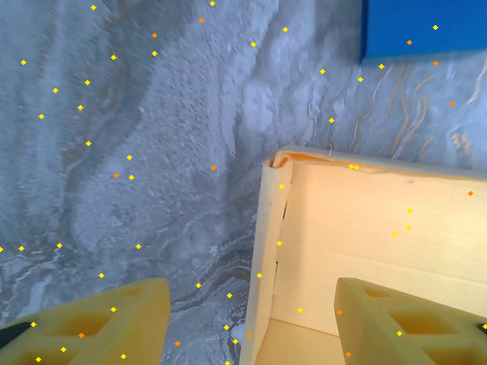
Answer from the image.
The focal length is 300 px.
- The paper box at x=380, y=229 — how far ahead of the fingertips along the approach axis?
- Looks like 5.1 centimeters.
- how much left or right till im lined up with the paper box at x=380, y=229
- I'd say 6.2 centimeters to the right.
